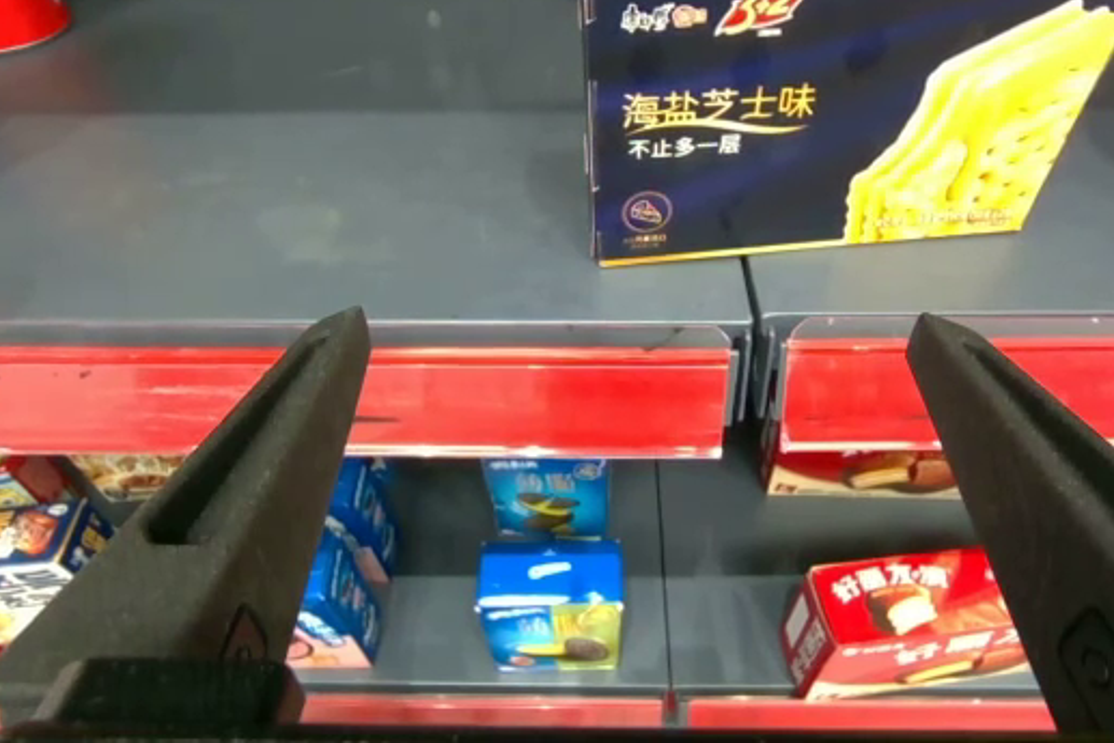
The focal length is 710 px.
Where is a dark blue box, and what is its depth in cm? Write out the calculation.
Pixel: (854, 97)
Endpoints: (589, 117), (1078, 117)
Size in the image = 1078 - 589 = 489 px
Actual size: about 16.0 cm
Distance = focal length * actual size / size in the image = 710 * 16.0 / 489 = 23.2 cm
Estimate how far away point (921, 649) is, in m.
0.47
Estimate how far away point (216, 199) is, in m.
0.29
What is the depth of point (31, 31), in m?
0.38
